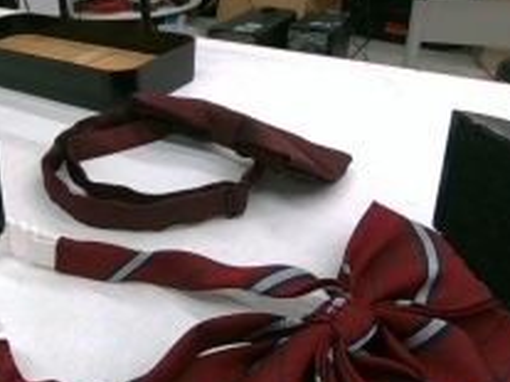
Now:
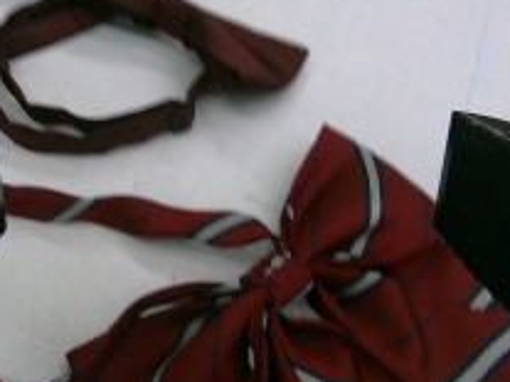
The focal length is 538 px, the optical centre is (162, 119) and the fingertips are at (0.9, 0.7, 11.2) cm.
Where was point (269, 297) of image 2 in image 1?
[333, 332]
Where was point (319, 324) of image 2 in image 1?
[388, 364]
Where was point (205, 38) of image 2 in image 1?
[256, 136]
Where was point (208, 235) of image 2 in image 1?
[264, 285]
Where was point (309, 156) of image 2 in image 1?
[361, 225]
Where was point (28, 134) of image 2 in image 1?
[87, 204]
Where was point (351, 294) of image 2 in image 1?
[418, 340]
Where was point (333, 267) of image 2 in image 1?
[396, 310]
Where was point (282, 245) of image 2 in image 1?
[341, 290]
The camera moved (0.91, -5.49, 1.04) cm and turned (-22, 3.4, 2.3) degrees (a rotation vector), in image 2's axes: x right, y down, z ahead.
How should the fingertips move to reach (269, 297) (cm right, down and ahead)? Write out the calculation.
Same point in image 1: (333, 332)
Lens distortion: small
Corrected for the turn = (333, 332) rotated by (22, -3.4, -2.3) degrees = (292, 108)
Parallax in y = 108 - 297 = -189 px
Pixels from centre = 108 - 119 = -11 px
Depth = (focal length * move down - pixels from centre * move ahead) / parallax = (538 * (-5.49) - (-11) * 1.04) / (-189) = (-2953.62 - (-11.44)) / (-189) = -2942.18 / (-189) = 15.6 cm
Right of the camera = (x - centre x) * depth / focal length = (269 - 162) * 15.6 / 538 = 3.1 cm
Down from the camera = (y - centre y) * depth / focal length = (297 - 119) * 15.6 / 538 = 5.2 cm
Offset = (right, down, depth) - fingertips = (3.1, 5.2, 15.6) - (0.9, 0.7, 11.2) = (2.2, 4.5, 4.4) cm
If I closed now, would that point be between the fingertips? no
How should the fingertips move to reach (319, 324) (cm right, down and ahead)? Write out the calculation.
Same point in image 1: (388, 364)
Lens distortion: small
Corrected for the turn = (388, 364) rotated by (22, -3.4, -2.3) degrees = (338, 132)
Parallax in y = 132 - 324 = -192 px
Pixels from centre = 132 - 119 = 13 px
Depth = (focal length * move down - pixels from centre * move ahead) / parallax = (538 * (-5.49) - 13 * 1.04) / (-192) = (-2953.62 - 13.52) / (-192) = -2967.14 / (-192) = 15.5 cm
Right of the camera = (x - centre x) * depth / focal length = (319 - 162) * 15.5 / 538 = 4.5 cm
Down from the camera = (y - centre y) * depth / focal length = (324 - 119) * 15.5 / 538 = 5.9 cm
Offset = (right, down, depth) - fingertips = (4.5, 5.9, 15.5) - (0.9, 0.7, 11.2) = (3.6, 5.2, 4.3) cm
If I closed now, would that point be between the fingertips? no
